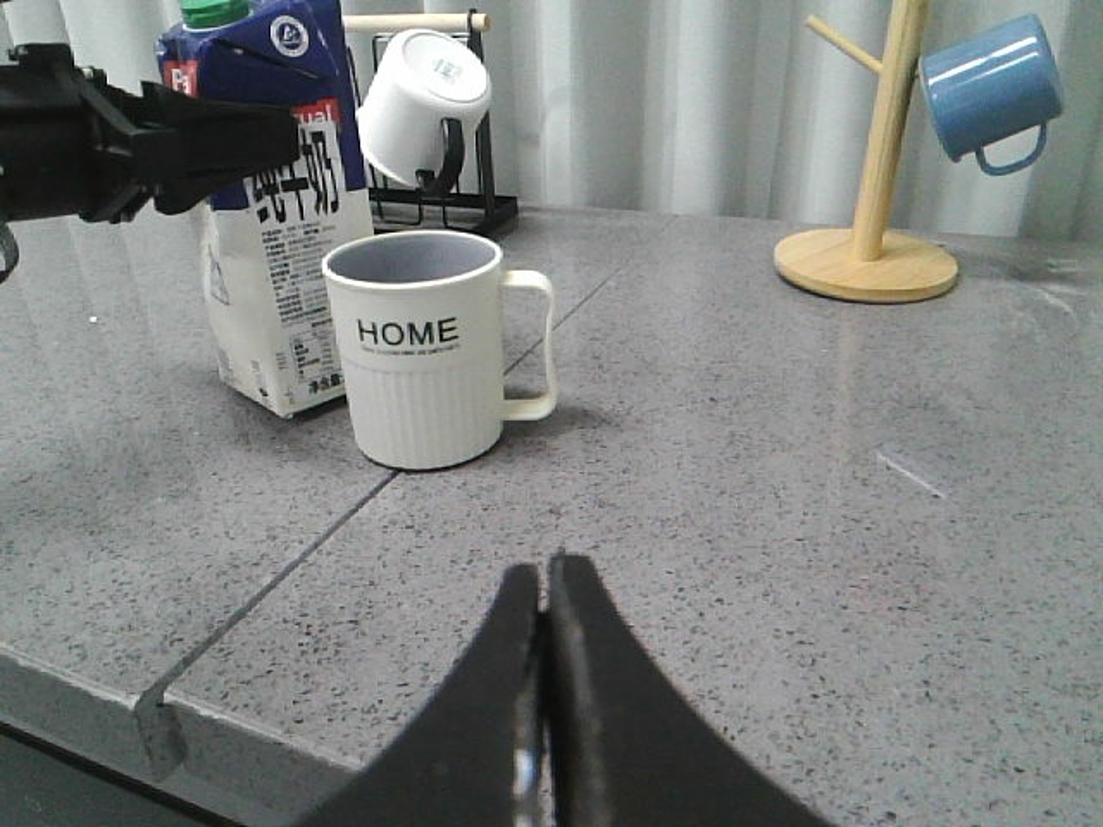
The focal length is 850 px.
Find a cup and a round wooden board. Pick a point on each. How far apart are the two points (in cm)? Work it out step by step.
Cup: pixel (416, 293), depth ~ 35.9 cm
Round wooden board: pixel (914, 271), depth ~ 59.5 cm
Offset in the image plane ~ 31.4 cm
Depth offset = 59.5 - 35.9 = 23.6 cm
Straight-line distance = sqrt(offset in the image plane**2 + depth offset**2) = sqrt(31.4**2 + 23.6**2) = 39.3 cm
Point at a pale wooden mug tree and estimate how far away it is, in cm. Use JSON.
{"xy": [864, 262], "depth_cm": 61.3}
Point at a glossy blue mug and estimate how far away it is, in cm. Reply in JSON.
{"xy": [993, 85], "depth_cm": 51.1}
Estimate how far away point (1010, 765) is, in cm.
25.4
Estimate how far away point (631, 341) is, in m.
0.54
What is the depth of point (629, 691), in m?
0.08
